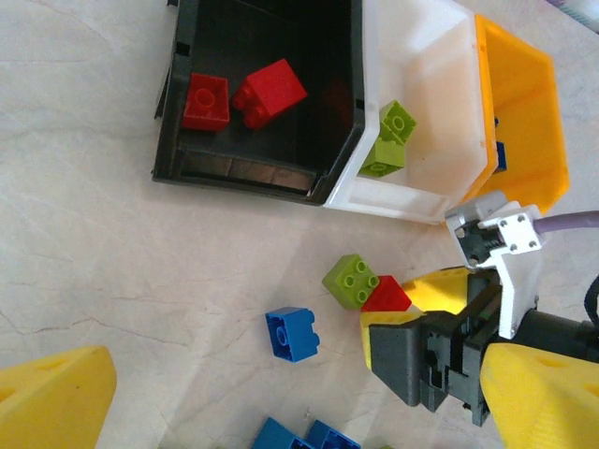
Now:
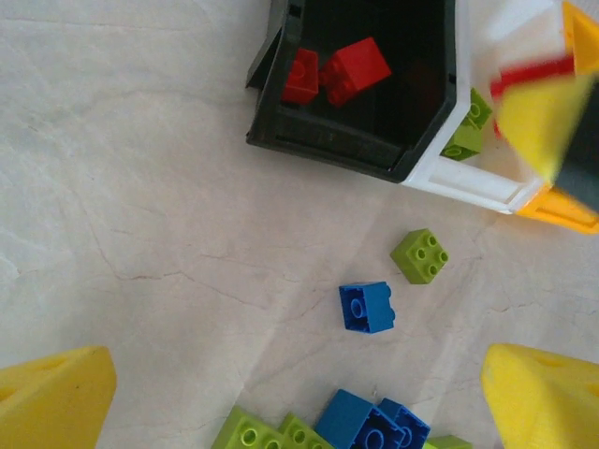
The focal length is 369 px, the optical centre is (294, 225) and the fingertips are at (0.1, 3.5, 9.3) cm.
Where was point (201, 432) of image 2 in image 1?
out of view
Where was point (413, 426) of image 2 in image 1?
[344, 445]
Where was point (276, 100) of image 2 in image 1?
[173, 138]
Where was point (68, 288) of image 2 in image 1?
out of view
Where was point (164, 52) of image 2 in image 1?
[60, 87]
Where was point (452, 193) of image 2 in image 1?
[375, 210]
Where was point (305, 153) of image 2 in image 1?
[216, 186]
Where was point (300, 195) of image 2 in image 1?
[219, 225]
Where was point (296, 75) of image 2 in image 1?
[204, 104]
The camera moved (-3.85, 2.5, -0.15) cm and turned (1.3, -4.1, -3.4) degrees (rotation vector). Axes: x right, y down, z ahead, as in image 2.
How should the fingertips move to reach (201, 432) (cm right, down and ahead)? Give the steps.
Match in image 1: out of view, so can't triangulate
Depth by eye ≈ 21.5 cm
Right of the camera = (x - centre x) * depth / focal length = (201 - 294) * 21.5 / 369 = -5.4 cm
Down from the camera = (y - centre y) * depth / focal length = (432 - 225) * 21.5 / 369 = 12.1 cm
Offset = (right, down, depth) - fingertips = (-5.4, 12.1, 21.5) - (0.1, 3.5, 9.3) = (-5.5, 8.6, 12.2) cm
Is that point where the fingertips would close? no
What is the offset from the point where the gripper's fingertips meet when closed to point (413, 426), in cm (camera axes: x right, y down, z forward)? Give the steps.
Match in image 1: (344, 445)
Lens distortion: small
Corrected for the turn = (344, 445) rotated by (-1.3, 4.1, 3.4) degrees = (358, 463)
Shift in x = 358 - 413 = -55 px
Pixels from centre = 358 - 294 = 64 px
Depth = (focal length * move right - pixels from centre * move ahead) / shift = (369 * (-3.85) - 64 * (-0.15)) / (-55) = (-1420.65 - (-9.6)) / (-55) = -1411.05 / (-55) = 25.7 cm
Right of the camera ≈ 8.4 cm
Down from the camera ≈ 14.2 cm
Offset = (right, down, depth) - fingertips = (8.4, 14.2, 25.7) - (0.1, 3.5, 9.3) = (8.3, 10.7, 16.4) cm
Is that point where the fingertips would close? no
